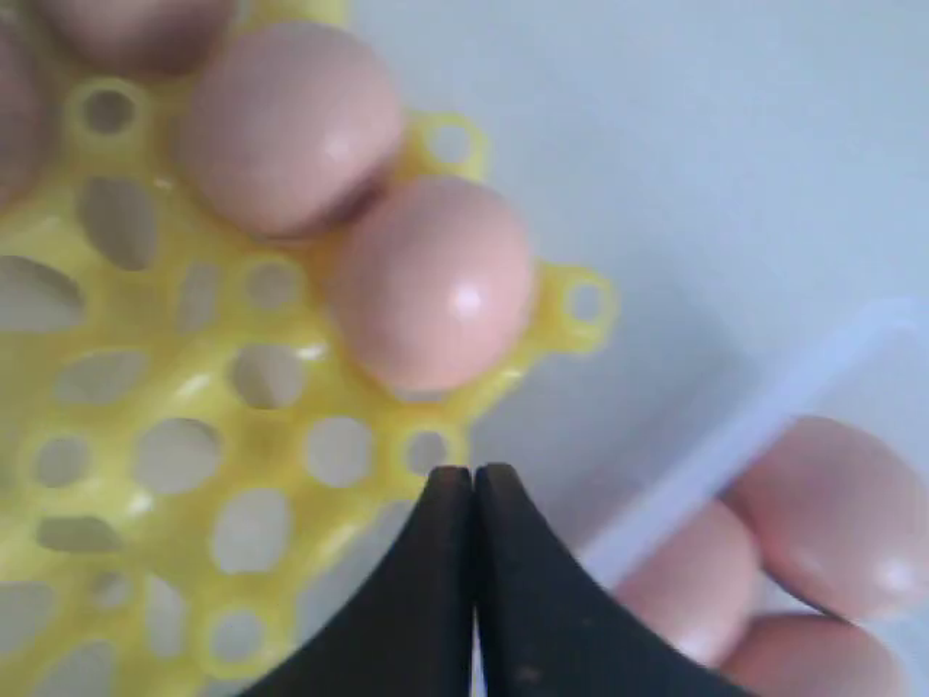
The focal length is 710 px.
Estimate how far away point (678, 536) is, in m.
0.17
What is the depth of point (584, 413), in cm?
20.4
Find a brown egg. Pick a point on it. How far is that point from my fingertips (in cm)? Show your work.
Where the fingertips would meet: at (471, 521), depth ≈ 12.0 cm
Brown egg: at (833, 507), depth ≈ 16.4 cm
Forward = object depth - fingertip depth = 16.4 - 12.0 = 4.4 cm
Right of the fingertips ≈ 8.3 cm
Down from the fingertips ≈ 0.9 cm
Distance = √(forward² + right² + down²) = √(4.4² + 8.3² + 0.9²) = 9.4 cm
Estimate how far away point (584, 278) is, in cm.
20.0
